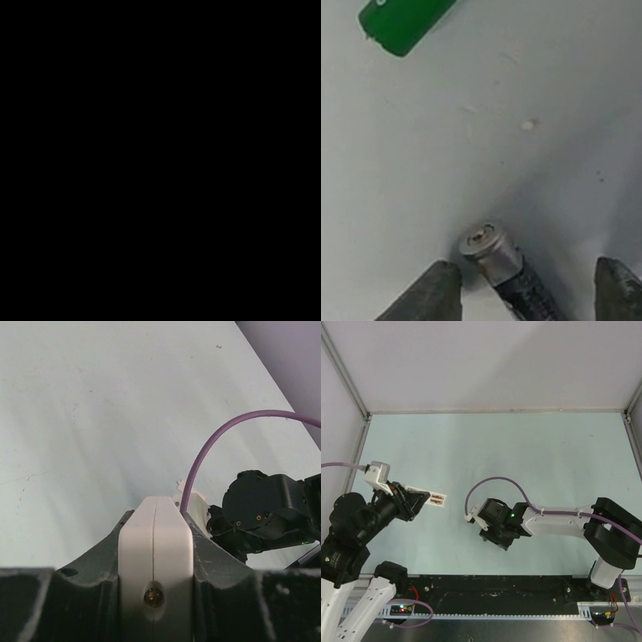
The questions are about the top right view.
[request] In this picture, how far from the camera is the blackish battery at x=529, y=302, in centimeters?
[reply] 15.0 centimeters.
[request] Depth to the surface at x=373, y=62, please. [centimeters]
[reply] Somewhere near 12.9 centimeters.
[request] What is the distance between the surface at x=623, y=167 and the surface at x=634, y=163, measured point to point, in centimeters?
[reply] Around 0.2 centimeters, point to point.
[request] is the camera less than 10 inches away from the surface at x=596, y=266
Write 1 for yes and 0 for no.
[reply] 1
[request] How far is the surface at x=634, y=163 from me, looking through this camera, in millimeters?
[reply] Approximately 137 millimeters.
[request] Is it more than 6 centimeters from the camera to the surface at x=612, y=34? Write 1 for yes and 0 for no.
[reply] 1
